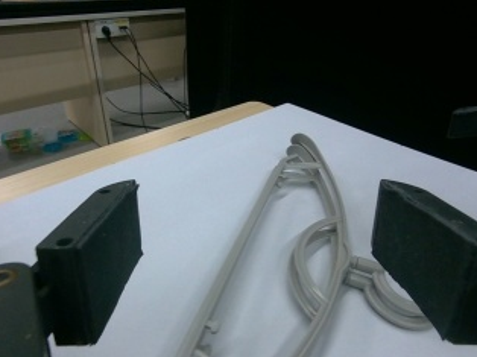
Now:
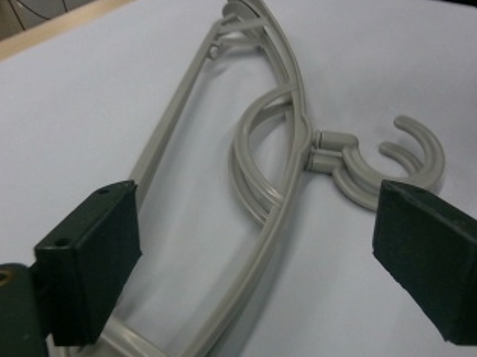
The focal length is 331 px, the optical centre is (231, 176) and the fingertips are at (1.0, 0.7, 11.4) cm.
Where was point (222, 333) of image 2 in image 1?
out of view
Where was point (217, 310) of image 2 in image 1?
out of view
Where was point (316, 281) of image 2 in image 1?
out of view
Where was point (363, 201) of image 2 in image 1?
[387, 315]
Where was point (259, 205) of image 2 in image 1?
[308, 303]
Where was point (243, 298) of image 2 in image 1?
out of view
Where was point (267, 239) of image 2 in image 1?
[316, 328]
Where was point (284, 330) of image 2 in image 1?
out of view
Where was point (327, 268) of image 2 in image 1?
out of view
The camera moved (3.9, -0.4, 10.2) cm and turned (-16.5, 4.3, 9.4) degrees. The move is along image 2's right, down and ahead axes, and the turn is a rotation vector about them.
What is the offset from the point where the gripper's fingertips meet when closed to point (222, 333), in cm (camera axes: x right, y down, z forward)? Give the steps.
In image 1: out of view, so can't triangulate
Depth: about 16.5 cm
Right of the camera = (x - centre x) * depth / focal length = (222 - 231) * 16.5 / 331 = -0.4 cm
Down from the camera = (y - centre y) * depth / focal length = (333 - 176) * 16.5 / 331 = 7.8 cm
Offset = (right, down, depth) - fingertips = (-0.4, 7.8, 16.5) - (1.0, 0.7, 11.4) = (-1.4, 7.1, 5.1) cm
Would closing now pinch that exact spot? no
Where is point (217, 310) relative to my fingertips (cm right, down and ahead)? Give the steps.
In image 1: out of view, so can't triangulate
Depth: about 16.8 cm
Right of the camera = (x - centre x) * depth / focal length = (217 - 231) * 16.8 / 331 = -0.7 cm
Down from the camera = (y - centre y) * depth / focal length = (310 - 176) * 16.8 / 331 = 6.8 cm
Offset = (right, down, depth) - fingertips = (-0.7, 6.8, 16.8) - (1.0, 0.7, 11.4) = (-1.7, 6.1, 5.4) cm
Would closing now pinch that exact spot? no
